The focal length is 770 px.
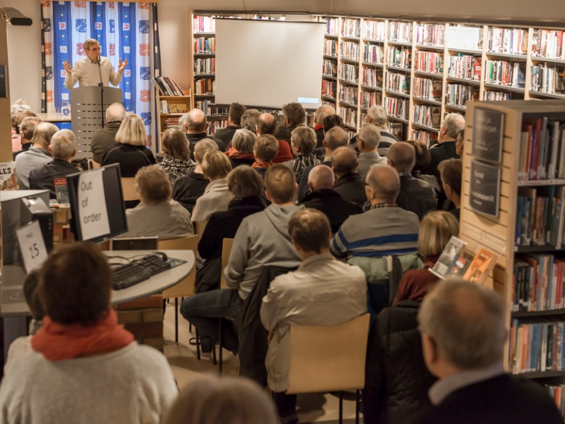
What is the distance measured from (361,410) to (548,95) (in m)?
3.93

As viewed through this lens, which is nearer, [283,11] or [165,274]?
[165,274]

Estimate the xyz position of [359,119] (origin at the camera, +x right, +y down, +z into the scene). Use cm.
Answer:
(114, -137, 1144)

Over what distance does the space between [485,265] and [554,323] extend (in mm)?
509

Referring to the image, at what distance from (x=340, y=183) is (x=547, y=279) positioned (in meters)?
2.17

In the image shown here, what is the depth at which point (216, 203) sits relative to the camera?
5.12 meters

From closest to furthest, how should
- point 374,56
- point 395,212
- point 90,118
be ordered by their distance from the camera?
point 395,212, point 90,118, point 374,56

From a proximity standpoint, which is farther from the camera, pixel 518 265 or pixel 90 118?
pixel 90 118

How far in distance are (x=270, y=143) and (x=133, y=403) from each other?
4.20 m

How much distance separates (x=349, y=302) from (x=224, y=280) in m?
1.19

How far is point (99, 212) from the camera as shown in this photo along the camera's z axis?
12.5 feet

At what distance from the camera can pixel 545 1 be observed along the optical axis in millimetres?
6943

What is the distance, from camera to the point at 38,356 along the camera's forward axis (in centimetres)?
205

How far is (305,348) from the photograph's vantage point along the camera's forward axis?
352cm

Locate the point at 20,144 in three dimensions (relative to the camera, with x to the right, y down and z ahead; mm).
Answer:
(-2553, -660, 7531)

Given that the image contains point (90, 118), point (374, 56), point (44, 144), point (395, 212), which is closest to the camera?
point (395, 212)

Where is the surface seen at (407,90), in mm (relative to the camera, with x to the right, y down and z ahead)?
(1632, -1591, 10066)

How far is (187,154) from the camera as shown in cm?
652

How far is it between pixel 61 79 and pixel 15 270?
8.69 metres

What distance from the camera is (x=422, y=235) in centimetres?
368

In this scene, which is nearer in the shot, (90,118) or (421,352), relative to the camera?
(421,352)

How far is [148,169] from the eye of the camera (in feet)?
15.0

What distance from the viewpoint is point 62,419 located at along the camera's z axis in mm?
2018
